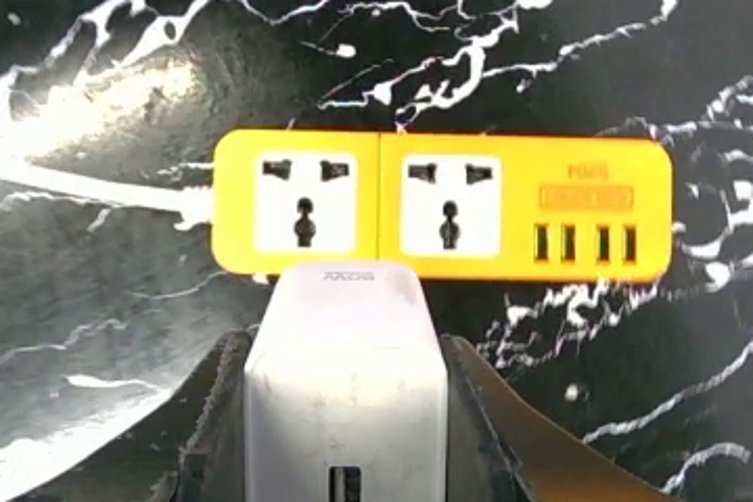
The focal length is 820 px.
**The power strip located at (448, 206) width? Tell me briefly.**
1.9 inches

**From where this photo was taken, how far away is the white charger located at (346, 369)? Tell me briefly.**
About 4.8 inches.

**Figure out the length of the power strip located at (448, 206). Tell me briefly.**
Estimated 6.2 inches.

